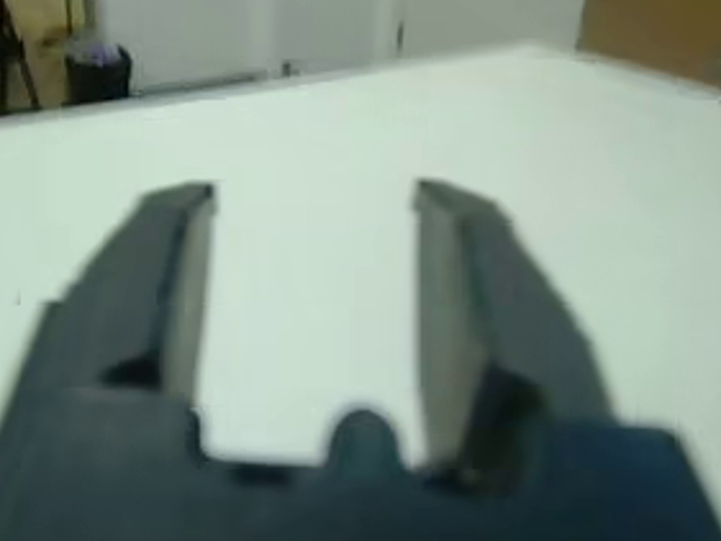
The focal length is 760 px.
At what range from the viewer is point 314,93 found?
761 millimetres

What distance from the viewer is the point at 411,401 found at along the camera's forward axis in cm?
33.4

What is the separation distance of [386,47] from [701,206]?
10.470 ft

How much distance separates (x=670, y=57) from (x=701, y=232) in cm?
216.6

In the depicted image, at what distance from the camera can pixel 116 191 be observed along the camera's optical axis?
51.1 cm

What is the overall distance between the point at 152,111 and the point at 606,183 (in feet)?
1.28

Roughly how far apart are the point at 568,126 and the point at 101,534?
70.9 cm

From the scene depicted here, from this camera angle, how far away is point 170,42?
302.0 cm

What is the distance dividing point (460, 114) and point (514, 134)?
65 mm

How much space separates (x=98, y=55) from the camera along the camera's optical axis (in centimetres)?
266.7

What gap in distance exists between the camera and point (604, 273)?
0.46 m

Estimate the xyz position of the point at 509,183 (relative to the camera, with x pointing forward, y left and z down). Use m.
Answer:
(0.577, -0.111, -0.065)

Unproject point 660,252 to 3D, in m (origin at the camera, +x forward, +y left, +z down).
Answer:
(0.486, -0.186, -0.011)

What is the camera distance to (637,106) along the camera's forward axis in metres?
0.79

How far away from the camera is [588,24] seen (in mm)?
2661

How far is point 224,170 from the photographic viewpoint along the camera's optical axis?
1.839 ft

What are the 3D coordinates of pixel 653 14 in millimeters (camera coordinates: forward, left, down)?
(2460, -917, -810)
